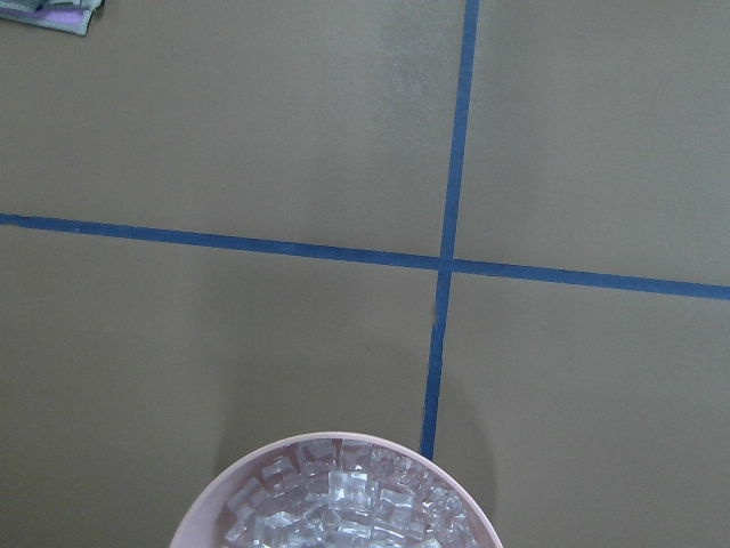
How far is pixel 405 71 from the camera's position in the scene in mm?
413

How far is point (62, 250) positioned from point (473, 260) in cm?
32.2

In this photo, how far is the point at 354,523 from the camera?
12.75 inches

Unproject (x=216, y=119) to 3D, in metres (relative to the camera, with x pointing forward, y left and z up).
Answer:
(0.418, 0.119, 0.121)

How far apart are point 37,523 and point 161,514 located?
98 mm

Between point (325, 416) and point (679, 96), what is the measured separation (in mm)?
360

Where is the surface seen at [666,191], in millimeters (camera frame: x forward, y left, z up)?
(394, -224, 61)

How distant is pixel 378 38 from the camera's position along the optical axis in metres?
0.416

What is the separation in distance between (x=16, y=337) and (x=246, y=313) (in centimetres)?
18.4

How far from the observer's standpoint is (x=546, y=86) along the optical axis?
40.5 cm

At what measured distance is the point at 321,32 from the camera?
41.9 cm

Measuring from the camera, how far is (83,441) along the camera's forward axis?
40.2 centimetres

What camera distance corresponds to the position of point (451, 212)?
402 mm

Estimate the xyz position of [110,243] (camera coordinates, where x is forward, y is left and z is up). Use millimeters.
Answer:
(414, 201, 22)

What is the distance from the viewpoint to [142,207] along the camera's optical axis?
41.5 cm

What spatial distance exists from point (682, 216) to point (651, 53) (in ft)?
0.420

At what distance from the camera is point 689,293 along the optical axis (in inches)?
15.24

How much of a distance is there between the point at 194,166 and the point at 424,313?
0.214m

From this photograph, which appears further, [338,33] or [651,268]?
[338,33]

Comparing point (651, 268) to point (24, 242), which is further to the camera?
point (24, 242)
